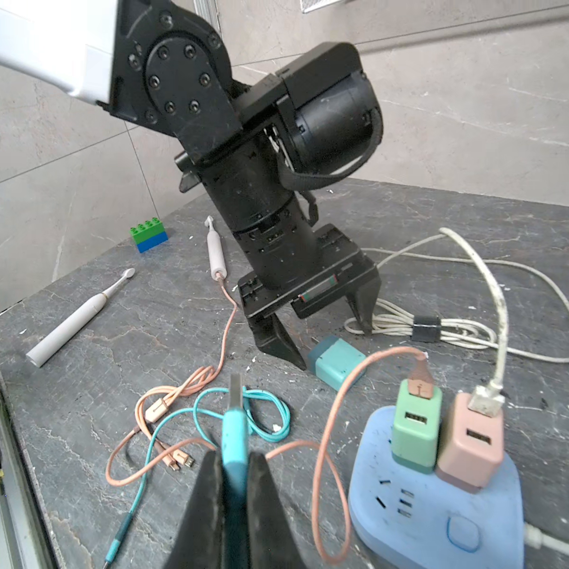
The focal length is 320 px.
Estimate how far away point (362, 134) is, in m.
0.20
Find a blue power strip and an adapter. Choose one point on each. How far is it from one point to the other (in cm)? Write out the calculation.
Blue power strip: pixel (439, 503), depth ≈ 20.9 cm
Adapter: pixel (338, 362), depth ≈ 31.3 cm
Difference across the image ≈ 7.1 cm
Depth difference = 31.3 − 20.9 = 10.4 cm
Straight-line distance = √(difference across the image² + depth difference²) = √(7.1² + 10.4²) = 12.6 cm
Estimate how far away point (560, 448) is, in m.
0.24
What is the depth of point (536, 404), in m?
0.27
